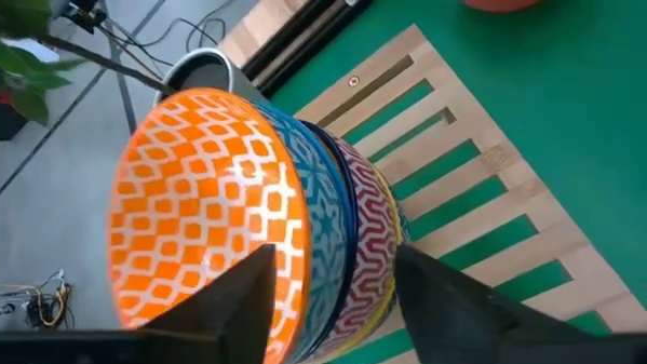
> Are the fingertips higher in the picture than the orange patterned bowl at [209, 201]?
No.
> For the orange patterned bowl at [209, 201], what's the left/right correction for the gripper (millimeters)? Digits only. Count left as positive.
+61
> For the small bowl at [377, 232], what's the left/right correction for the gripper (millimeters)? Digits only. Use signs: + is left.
-20
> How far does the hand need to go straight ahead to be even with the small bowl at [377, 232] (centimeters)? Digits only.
3.7
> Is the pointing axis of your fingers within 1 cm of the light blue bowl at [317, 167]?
No.
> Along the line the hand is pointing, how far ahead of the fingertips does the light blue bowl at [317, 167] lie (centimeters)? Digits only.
2.5
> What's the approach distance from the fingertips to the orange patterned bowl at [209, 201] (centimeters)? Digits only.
7.8
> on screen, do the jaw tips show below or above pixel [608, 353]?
Above.
